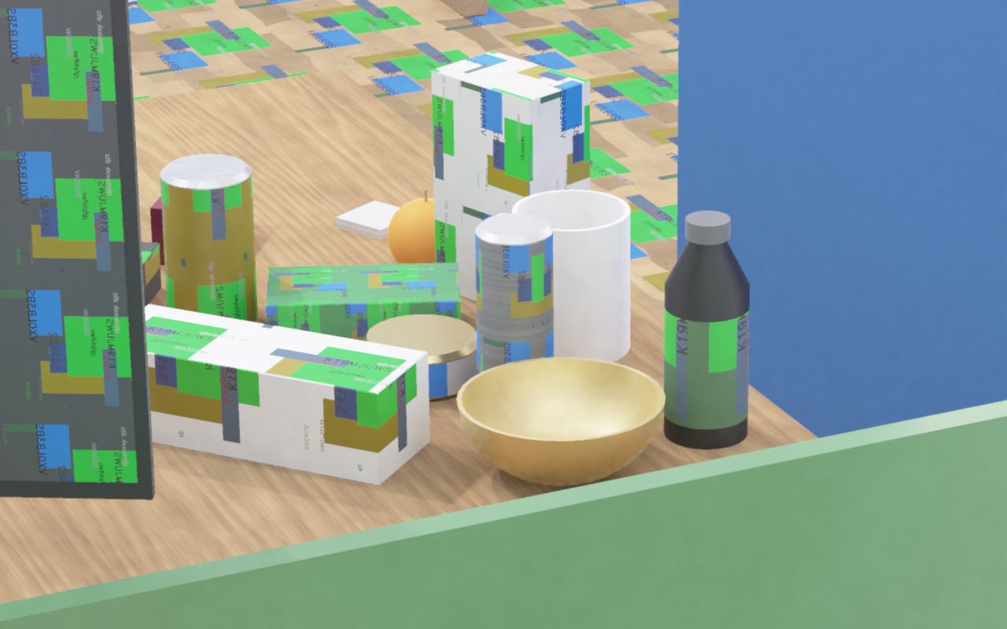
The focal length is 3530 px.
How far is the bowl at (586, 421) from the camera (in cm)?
231.2
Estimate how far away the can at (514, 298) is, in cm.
240.9
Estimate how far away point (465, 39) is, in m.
5.842
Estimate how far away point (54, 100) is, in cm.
205.4
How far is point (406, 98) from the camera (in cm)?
556.7
